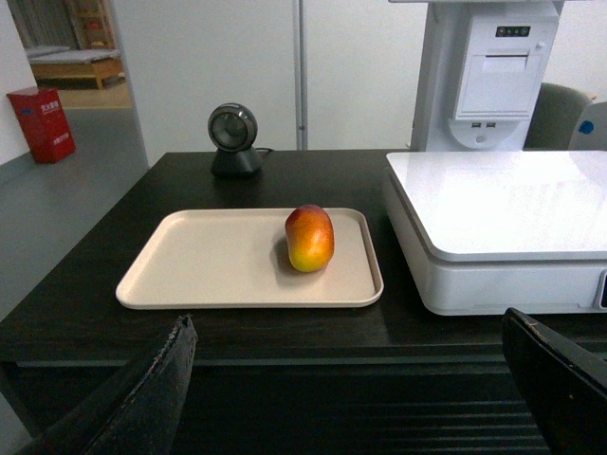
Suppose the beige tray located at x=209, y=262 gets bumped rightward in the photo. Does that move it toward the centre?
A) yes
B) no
A) yes

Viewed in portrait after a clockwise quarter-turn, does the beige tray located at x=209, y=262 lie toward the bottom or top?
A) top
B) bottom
A) top

